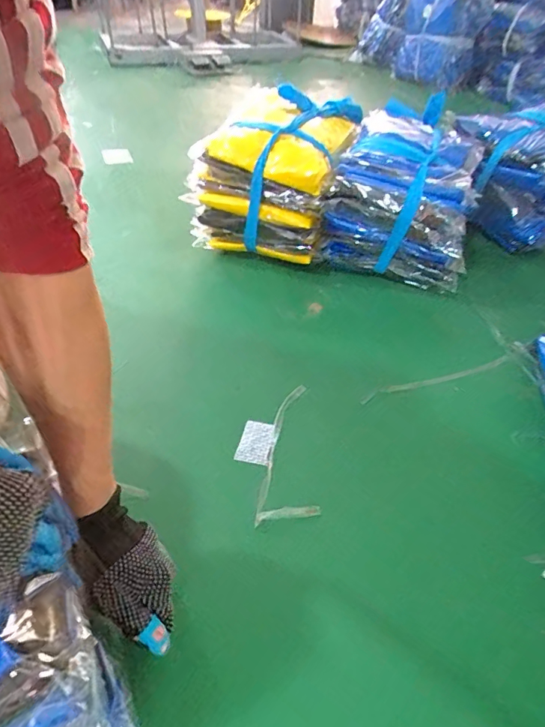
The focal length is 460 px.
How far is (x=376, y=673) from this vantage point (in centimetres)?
41.2

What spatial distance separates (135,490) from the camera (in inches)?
19.16

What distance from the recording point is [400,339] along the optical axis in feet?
2.778

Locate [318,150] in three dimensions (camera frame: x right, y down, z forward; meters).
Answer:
(0.076, -0.349, 0.754)

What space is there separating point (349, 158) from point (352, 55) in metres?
1.359

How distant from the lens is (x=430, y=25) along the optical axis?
5.125 feet

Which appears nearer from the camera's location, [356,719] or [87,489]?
[87,489]

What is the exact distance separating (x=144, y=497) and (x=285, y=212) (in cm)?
50.8

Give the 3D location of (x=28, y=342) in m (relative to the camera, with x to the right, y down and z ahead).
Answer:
(-0.165, -0.014, 0.311)

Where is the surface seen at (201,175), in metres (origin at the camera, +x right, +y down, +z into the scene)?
(-0.120, -0.319, 0.779)

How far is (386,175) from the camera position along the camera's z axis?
750 millimetres

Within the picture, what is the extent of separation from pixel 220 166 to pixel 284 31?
6.053 ft

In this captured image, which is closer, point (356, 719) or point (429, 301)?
point (356, 719)

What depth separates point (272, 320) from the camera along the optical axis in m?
0.776

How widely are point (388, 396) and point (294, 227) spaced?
32.2 cm

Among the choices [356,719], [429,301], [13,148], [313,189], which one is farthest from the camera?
[429,301]

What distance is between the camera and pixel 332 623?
1.420 ft

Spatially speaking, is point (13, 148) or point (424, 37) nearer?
point (13, 148)

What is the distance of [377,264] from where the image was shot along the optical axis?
0.809 metres

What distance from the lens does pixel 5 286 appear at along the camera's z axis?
30.2cm

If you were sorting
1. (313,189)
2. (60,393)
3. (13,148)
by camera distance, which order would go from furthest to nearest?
(313,189), (60,393), (13,148)

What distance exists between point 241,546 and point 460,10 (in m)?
1.685

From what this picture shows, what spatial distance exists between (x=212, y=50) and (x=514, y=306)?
1629 millimetres
